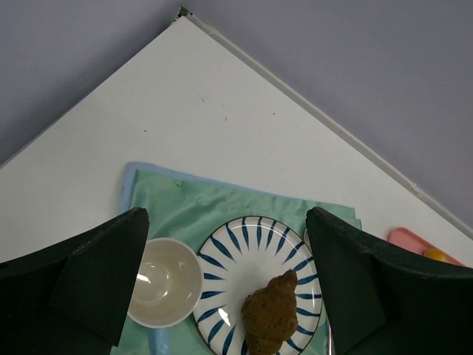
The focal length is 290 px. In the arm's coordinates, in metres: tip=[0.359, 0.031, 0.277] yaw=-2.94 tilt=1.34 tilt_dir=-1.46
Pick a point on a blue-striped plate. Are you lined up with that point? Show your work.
Blue-striped plate: at (252, 249)
Where the gripper would land, going straight down: (162, 270)
Error right in the picture ≈ 0.127 m
Error up in the picture ≈ 0.039 m
Picture right, in the arm's axes = (cos(yaw), sin(yaw)) = (cos(-2.94), sin(-2.94)) = (-0.980, -0.200)
Picture up, in the arm's axes = (-sin(yaw), cos(yaw)) = (0.200, -0.980)
Move = error right × picture right + error up × picture up = 0.127 × (-0.980, -0.200) + 0.039 × (0.200, -0.980) = (-0.117, -0.064) m
New position = tip + move = (0.359, 0.031) + (-0.117, -0.064) = (0.242, -0.033) m
Distance to move = √((-0.117)² + (-0.064)²) = 0.133 m
Lined up (within 0.02 m)? 0.133 ≥ 0.02, so no
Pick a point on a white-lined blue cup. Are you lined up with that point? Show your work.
White-lined blue cup: at (168, 285)
Where the gripper would land, going straight down: (162, 270)
Error right in the picture ≈ 0.009 m
Error up in the picture ≈ -0.015 m
Picture right, in the arm's axes = (cos(yaw), sin(yaw)) = (cos(-2.94), sin(-2.94)) = (-0.980, -0.200)
Picture up, in the arm's axes = (-sin(yaw), cos(yaw)) = (0.200, -0.980)
Move = error right × picture right + error up × picture up = 0.009 × (-0.980, -0.200) + (-0.015) × (0.200, -0.980) = (-0.012, 0.013) m
New position = tip + move = (0.359, 0.031) + (-0.012, 0.013) = (0.347, 0.044) m
Distance to move = √((-0.012)² + 0.013²) = 0.018 m
Lined up (within 0.02 m)? 0.018 < 0.02, so yes
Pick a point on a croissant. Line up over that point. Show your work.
Croissant: at (268, 310)
Where the gripper would land, going straight down: (162, 270)
Error right in the picture ≈ 0.125 m
Error up in the picture ≈ -0.042 m
Picture right, in the arm's axes = (cos(yaw), sin(yaw)) = (cos(-2.94), sin(-2.94)) = (-0.980, -0.200)
Picture up, in the arm's axes = (-sin(yaw), cos(yaw)) = (0.200, -0.980)
Move = error right × picture right + error up × picture up = 0.125 × (-0.980, -0.200) + (-0.042) × (0.200, -0.980) = (-0.131, 0.016) m
New position = tip + move = (0.359, 0.031) + (-0.131, 0.016) = (0.228, 0.047) m
Distance to move = √((-0.131)² + 0.016²) = 0.132 m
Already lined up (within 0.02 m)? 0.132 ≥ 0.02, so no
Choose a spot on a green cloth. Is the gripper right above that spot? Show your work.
Green cloth: at (186, 210)
Where the gripper would land, going straight down: (162, 270)
Error right in the picture ≈ 0.028 m
Error up in the picture ≈ 0.085 m
Picture right, in the arm's axes = (cos(yaw), sin(yaw)) = (cos(-2.94), sin(-2.94)) = (-0.980, -0.200)
Picture up, in the arm's axes = (-sin(yaw), cos(yaw)) = (0.200, -0.980)
Move = error right × picture right + error up × picture up = 0.028 × (-0.980, -0.200) + 0.085 × (0.200, -0.980) = (-0.010, -0.089) m
New position = tip + move = (0.359, 0.031) + (-0.010, -0.089) = (0.349, -0.058) m
Distance to move = √((-0.010)² + (-0.089)²) = 0.090 m
Lined up (within 0.02 m)? 0.090 ≥ 0.02, so no
